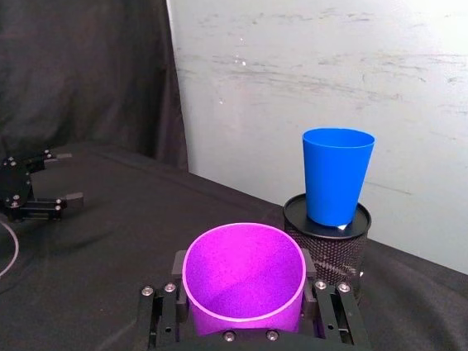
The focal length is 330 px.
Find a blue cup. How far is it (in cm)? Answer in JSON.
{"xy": [337, 153], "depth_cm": 27.0}
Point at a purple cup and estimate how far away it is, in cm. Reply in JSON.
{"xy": [244, 268], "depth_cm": 16.6}
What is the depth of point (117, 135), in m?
0.922
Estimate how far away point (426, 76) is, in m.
0.562
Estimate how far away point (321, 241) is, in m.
0.291
